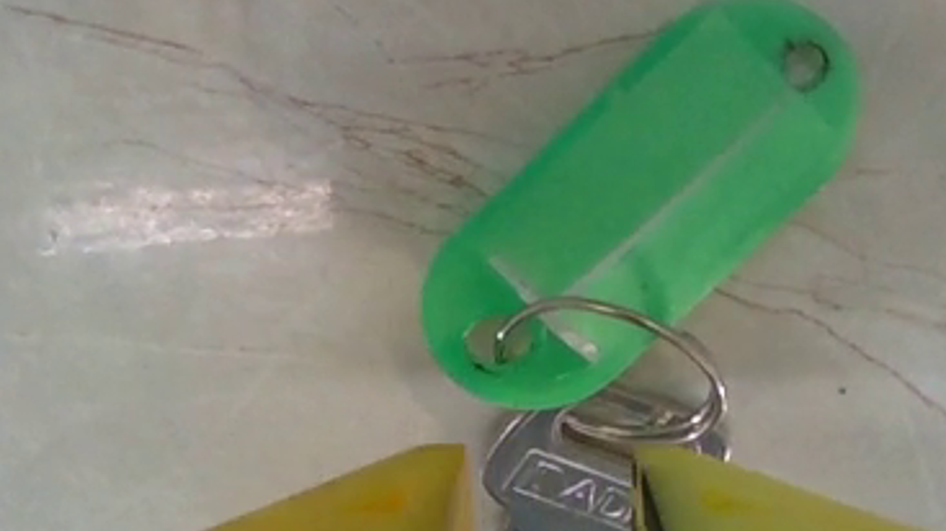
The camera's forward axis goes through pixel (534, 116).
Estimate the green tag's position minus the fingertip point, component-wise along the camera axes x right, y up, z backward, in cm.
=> [1.4, 3.3, 0.1]
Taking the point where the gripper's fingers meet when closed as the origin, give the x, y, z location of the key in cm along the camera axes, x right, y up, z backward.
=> [0.1, -0.4, -1.5]
